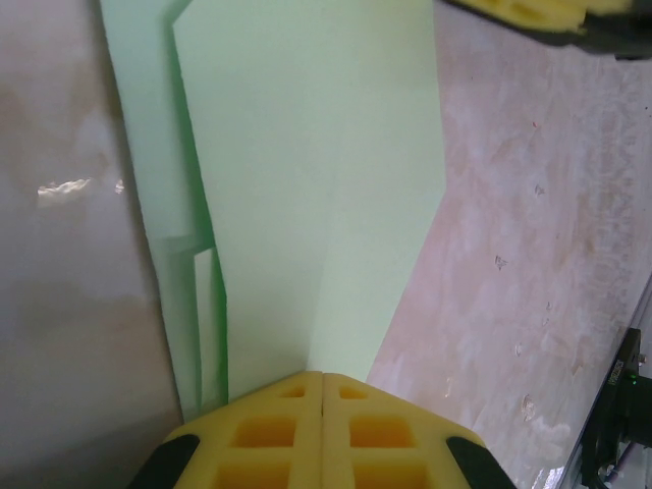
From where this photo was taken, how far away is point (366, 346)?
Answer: approx. 0.111m
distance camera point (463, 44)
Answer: approx. 0.132m
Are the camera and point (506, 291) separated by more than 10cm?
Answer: yes
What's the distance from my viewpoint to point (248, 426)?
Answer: approx. 0.071m
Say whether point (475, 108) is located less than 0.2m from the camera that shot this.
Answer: yes
